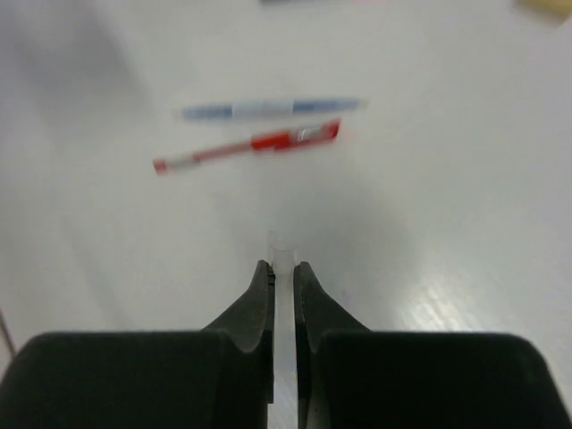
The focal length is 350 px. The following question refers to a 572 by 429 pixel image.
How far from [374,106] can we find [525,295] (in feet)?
0.497

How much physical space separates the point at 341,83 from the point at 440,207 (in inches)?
4.38

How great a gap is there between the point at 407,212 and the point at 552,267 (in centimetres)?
8.8

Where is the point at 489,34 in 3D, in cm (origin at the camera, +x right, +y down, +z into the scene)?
(13.2, -12.1, 23.0)

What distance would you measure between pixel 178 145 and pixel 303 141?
4.07 inches

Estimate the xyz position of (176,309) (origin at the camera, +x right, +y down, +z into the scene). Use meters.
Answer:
(-0.085, 0.069, 0.262)

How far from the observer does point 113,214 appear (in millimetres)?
288

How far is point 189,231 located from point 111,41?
19.7 centimetres

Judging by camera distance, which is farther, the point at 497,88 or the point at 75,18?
the point at 75,18

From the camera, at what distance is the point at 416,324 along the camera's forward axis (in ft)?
0.715

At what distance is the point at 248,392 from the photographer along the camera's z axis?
52 millimetres

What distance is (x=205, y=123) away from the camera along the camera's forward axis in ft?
0.909

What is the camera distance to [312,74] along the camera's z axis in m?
0.259

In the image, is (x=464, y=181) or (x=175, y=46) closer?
(x=464, y=181)

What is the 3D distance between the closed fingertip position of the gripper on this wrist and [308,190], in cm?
10.8

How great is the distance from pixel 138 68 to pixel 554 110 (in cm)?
31.4

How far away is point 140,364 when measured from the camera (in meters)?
0.032

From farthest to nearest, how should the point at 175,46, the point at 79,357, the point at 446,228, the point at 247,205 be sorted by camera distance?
the point at 175,46 > the point at 247,205 > the point at 446,228 > the point at 79,357

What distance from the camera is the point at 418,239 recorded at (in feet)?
0.736

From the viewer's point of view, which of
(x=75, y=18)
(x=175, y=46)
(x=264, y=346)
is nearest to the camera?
(x=264, y=346)

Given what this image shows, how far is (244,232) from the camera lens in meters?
0.256

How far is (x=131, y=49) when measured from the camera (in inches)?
12.12

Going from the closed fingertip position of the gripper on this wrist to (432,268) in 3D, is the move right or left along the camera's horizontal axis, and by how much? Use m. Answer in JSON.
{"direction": "right", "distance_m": 0.091}

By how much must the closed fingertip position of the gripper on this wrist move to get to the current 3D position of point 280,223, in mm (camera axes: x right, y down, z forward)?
(-5, -19, 101)

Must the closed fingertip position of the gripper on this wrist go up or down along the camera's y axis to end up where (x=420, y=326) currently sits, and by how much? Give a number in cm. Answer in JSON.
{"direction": "down", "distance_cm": 4.5}

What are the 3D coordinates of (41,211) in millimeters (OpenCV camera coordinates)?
(-222, -5, 310)

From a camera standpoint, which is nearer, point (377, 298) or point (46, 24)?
point (377, 298)
